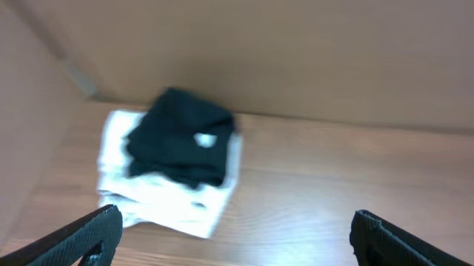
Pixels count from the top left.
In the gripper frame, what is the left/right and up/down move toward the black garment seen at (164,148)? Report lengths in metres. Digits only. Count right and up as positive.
-0.137, -0.150
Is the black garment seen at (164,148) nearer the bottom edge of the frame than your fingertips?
no
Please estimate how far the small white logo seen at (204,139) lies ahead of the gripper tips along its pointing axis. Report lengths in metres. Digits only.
0.355
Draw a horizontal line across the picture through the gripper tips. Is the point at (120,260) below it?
yes
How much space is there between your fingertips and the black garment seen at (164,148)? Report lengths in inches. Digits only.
15.0
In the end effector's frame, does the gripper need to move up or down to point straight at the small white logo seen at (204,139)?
down
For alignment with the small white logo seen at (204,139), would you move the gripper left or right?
left
